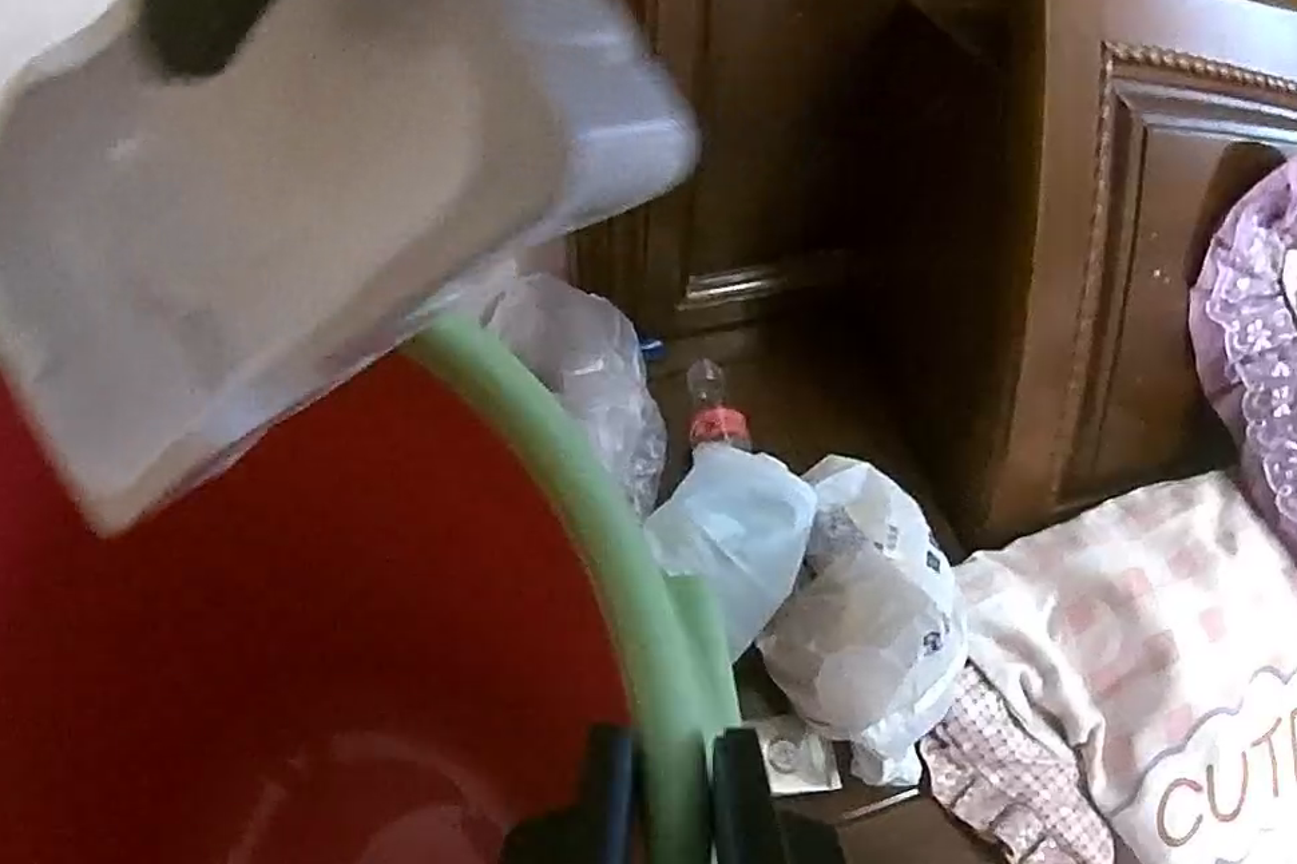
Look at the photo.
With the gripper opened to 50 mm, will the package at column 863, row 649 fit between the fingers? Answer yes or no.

No

